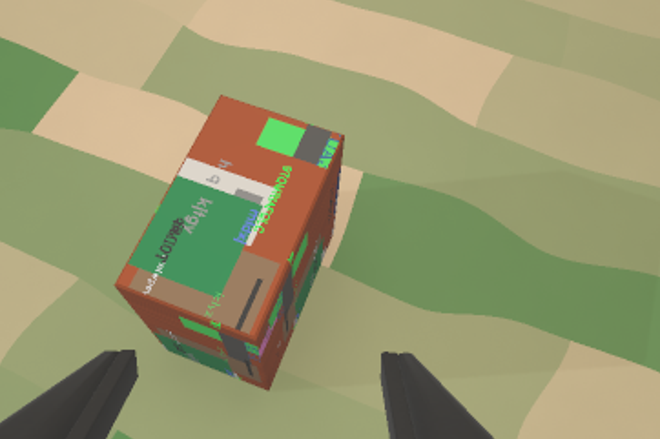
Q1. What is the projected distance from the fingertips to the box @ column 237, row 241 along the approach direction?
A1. 8.3 centimetres

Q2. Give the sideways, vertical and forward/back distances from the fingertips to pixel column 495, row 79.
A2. 9.4 centimetres right, then 2.3 centimetres up, then 22.6 centimetres forward

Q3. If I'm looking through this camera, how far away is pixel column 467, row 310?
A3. 24.8 centimetres

